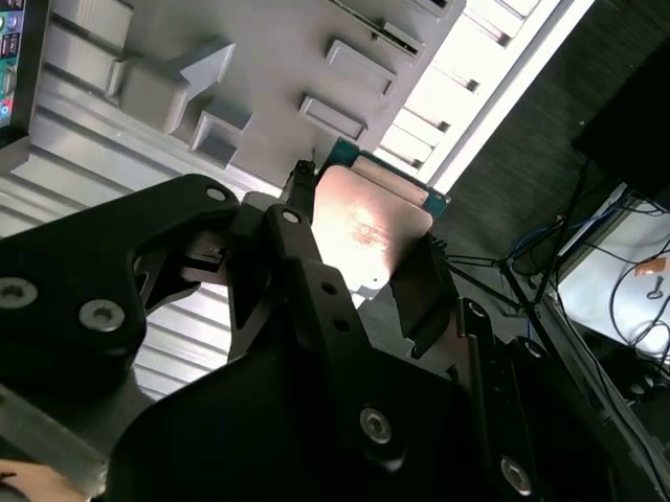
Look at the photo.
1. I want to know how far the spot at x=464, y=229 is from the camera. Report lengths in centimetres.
138.6
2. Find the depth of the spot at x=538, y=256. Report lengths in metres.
1.354
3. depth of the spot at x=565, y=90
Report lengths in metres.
1.129
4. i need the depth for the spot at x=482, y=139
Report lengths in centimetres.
36.8
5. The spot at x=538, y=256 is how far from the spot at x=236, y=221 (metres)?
1.431
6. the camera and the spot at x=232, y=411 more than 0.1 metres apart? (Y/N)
N
